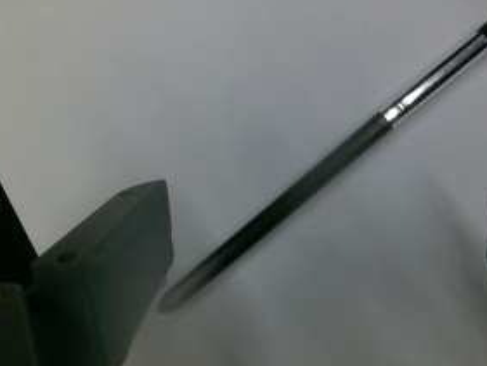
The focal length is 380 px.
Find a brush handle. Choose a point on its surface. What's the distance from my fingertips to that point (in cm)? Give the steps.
Where the fingertips would meet: at (325, 194), depth ~ 11.2 cm
Brush handle: at (376, 127), depth ~ 12.7 cm
Ahead = object depth - fingertip depth = 12.7 - 11.2 = 1.5 cm
Right of the fingertips ~ 1.8 cm
Down from the fingertips ~ -2.2 cm
Straight-line distance = sqrt(ahead**2 + right**2 + down**2) = sqrt(1.5**2 + 1.8**2 + (-2.2)**2) = 3.2 cm
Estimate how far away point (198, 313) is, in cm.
13.4
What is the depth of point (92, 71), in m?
0.146
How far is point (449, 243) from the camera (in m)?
0.124
